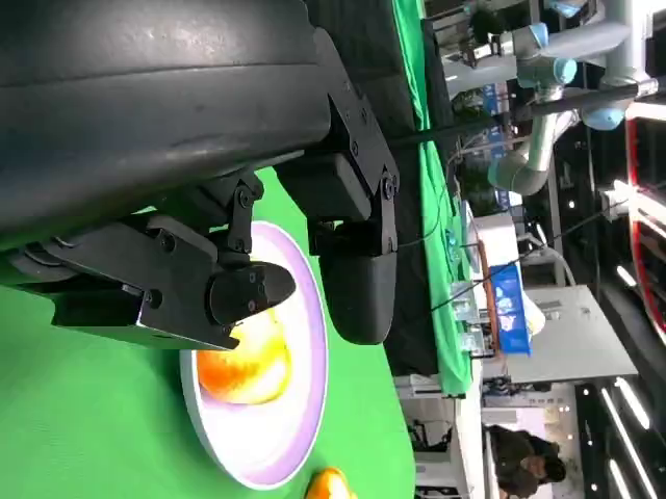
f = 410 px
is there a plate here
Yep.
